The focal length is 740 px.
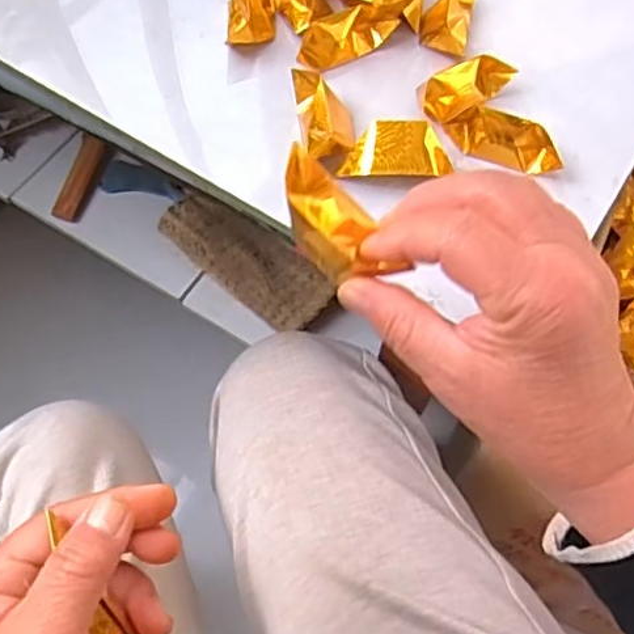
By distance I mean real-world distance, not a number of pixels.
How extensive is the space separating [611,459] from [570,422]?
2.3 cm

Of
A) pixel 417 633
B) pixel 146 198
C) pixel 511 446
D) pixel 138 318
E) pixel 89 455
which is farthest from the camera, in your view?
pixel 138 318

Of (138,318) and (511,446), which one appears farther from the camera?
(138,318)

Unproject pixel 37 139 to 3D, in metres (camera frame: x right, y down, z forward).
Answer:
(-0.274, -0.174, 0.722)

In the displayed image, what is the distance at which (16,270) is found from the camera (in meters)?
1.01

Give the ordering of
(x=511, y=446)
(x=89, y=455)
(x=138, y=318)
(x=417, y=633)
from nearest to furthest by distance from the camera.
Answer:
1. (x=511, y=446)
2. (x=417, y=633)
3. (x=89, y=455)
4. (x=138, y=318)

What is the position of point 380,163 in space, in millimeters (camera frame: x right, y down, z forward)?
(37, -89, 428)

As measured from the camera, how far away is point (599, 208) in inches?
17.38

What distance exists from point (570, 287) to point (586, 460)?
0.07 metres

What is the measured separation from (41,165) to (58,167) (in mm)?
18

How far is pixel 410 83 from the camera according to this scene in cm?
48.4

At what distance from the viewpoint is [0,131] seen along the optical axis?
0.72 m

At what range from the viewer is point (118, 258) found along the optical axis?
0.67m

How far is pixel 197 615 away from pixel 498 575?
0.20 m

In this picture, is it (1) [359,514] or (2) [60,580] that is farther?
(1) [359,514]

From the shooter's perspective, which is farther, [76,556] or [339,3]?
[339,3]

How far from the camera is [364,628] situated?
42.9 cm

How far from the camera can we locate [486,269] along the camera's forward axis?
258 mm

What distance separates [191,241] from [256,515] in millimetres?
267

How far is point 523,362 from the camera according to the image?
26.2cm

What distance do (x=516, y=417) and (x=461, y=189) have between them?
8.7cm

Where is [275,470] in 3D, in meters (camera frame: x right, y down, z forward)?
(-0.027, 0.100, 0.482)

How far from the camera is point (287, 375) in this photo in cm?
50.8
